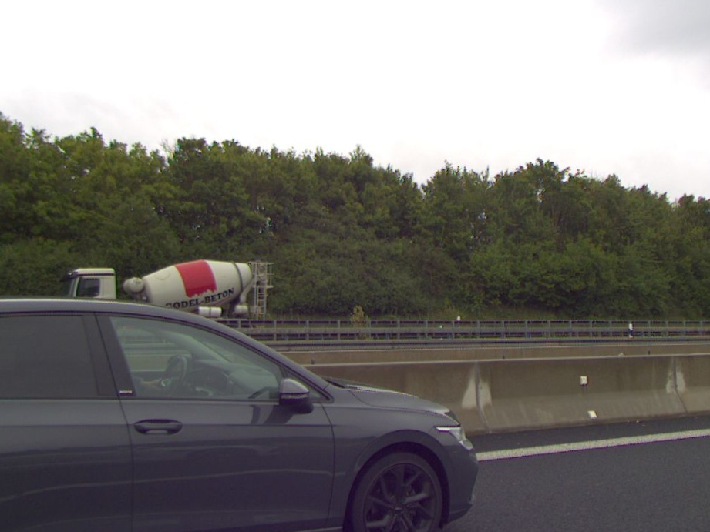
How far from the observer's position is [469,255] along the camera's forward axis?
56.3 m

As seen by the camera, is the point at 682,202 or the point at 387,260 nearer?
the point at 387,260

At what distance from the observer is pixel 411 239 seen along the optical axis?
189 feet

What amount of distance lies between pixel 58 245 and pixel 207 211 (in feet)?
36.7

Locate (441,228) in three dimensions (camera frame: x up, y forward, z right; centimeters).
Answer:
(276, 5856, 664)

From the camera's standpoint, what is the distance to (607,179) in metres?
70.7

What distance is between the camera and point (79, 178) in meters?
49.5

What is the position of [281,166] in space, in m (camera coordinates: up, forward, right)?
(7.17, 57.49, -5.53)

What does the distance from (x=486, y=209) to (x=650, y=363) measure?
5588 cm

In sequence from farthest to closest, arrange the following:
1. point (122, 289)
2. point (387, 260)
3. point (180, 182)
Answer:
point (387, 260) > point (180, 182) > point (122, 289)

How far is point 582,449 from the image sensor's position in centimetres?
762

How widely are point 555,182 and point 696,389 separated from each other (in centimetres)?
5940

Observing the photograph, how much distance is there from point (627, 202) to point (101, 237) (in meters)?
45.2

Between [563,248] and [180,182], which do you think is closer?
[180,182]

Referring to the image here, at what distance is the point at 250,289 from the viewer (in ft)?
109

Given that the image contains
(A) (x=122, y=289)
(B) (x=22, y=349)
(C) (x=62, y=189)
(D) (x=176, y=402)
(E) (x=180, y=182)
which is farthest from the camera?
(E) (x=180, y=182)

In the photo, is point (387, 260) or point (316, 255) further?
point (387, 260)

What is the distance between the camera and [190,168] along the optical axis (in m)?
50.1

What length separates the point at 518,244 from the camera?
58414mm

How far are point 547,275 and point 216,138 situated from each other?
27438mm

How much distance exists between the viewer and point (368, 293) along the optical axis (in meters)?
50.7

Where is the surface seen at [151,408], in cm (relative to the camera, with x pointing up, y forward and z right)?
(-66, 362, -98)

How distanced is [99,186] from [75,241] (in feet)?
20.6
